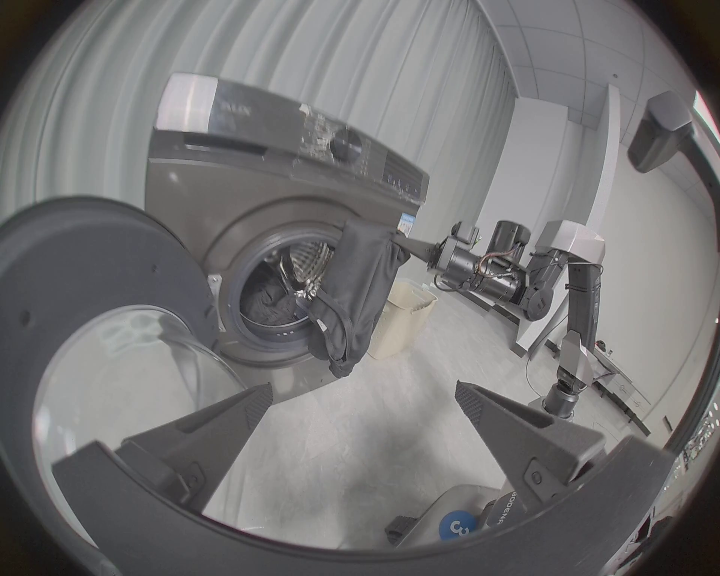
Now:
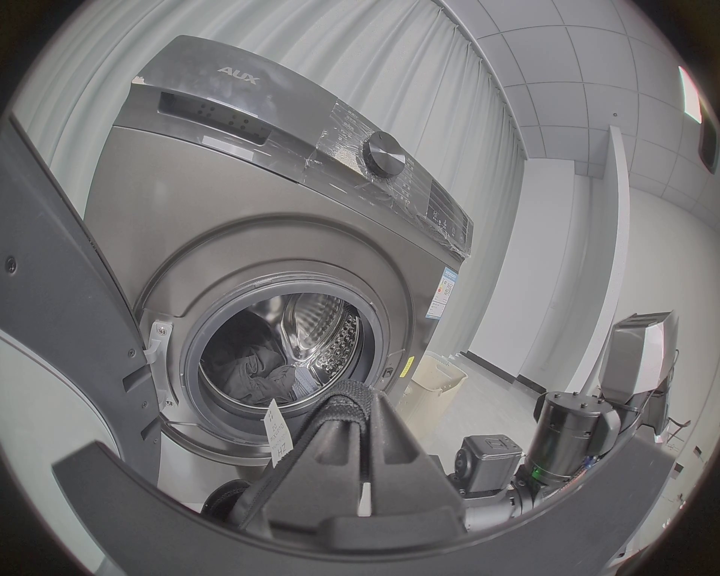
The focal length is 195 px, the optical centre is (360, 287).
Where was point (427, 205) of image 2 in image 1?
[383, 172]
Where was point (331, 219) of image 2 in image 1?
[312, 195]
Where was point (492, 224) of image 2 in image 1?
[474, 160]
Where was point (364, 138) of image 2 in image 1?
[331, 135]
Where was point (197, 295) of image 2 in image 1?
[235, 255]
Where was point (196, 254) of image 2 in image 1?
[232, 231]
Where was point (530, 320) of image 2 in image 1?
hidden
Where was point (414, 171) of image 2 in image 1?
[372, 149]
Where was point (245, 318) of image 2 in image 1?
hidden
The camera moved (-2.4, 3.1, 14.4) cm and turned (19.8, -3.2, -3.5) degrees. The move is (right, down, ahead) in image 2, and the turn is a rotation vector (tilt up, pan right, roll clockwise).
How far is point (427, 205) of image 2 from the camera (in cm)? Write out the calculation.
Same point in image 1: (383, 172)
Lens distortion: too large to triangulate
Depth ~ 28.6 cm
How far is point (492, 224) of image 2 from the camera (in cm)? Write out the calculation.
Same point in image 1: (474, 160)
Lens distortion: too large to triangulate
Depth ~ 158.5 cm
